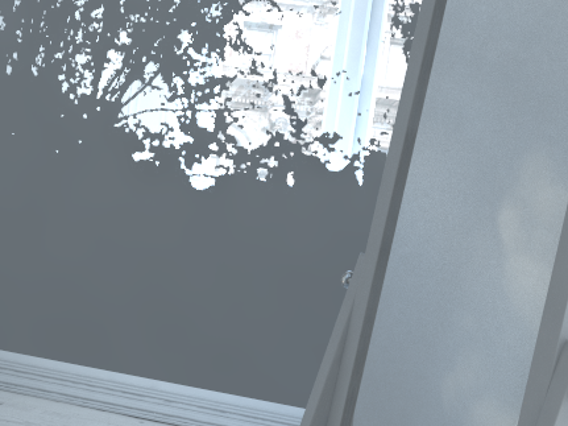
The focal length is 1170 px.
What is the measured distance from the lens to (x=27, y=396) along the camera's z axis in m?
3.86

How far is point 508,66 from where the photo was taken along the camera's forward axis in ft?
5.25

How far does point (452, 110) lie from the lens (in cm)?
171

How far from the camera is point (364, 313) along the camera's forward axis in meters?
1.82

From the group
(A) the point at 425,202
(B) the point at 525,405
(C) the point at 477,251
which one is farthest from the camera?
(A) the point at 425,202

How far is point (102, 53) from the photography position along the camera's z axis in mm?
3229

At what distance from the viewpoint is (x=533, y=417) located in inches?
56.2

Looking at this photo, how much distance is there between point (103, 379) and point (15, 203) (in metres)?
0.81

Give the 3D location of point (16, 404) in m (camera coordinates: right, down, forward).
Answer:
(-0.86, 0.61, 3.77)

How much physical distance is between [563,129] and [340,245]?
5.59ft

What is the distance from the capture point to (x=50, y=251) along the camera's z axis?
10.9 ft

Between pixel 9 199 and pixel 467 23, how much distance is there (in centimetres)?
194

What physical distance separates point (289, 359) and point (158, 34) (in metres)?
0.96

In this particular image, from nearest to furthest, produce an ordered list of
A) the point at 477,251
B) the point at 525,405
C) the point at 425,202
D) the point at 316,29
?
1. the point at 525,405
2. the point at 477,251
3. the point at 425,202
4. the point at 316,29

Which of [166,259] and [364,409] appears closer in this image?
[364,409]

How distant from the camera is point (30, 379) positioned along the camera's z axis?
154 inches

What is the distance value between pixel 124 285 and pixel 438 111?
172 cm

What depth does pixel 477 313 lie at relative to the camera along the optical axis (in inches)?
62.1

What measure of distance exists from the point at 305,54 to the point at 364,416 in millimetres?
2151

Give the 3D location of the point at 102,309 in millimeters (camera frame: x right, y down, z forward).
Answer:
(-511, 269, 3302)

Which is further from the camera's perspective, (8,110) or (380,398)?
(8,110)

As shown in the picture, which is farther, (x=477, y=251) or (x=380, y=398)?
(x=380, y=398)

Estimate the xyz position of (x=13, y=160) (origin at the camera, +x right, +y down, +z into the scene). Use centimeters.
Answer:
(-77, -15, 331)
